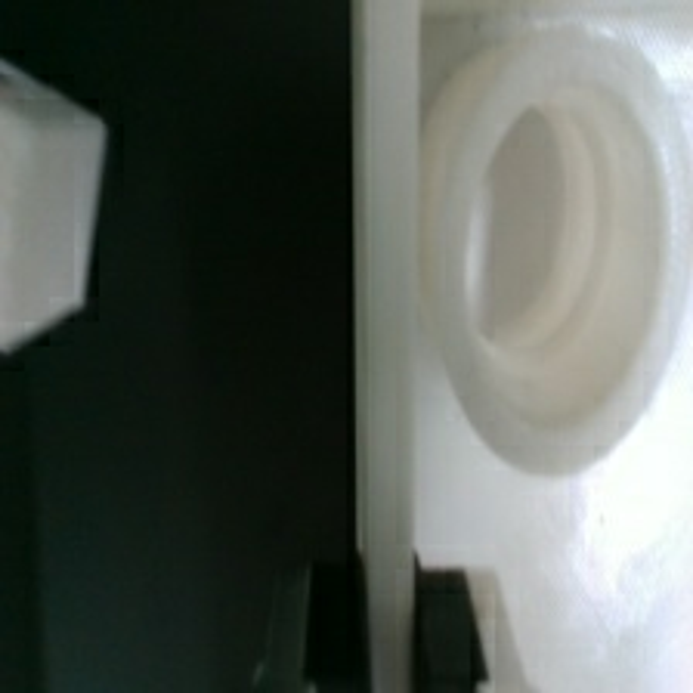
From where the picture was taken, the spot at [184, 168] is about 13.8 cm away.
The segment joining the spot at [184, 168] and the spot at [326, 202] has a length of 4.0 cm.
The spot at [75, 406] and the spot at [174, 375] sit about 3.1 cm from each other.
Between the spot at [221, 583] and the spot at [69, 41], the distance is 9.8 cm.
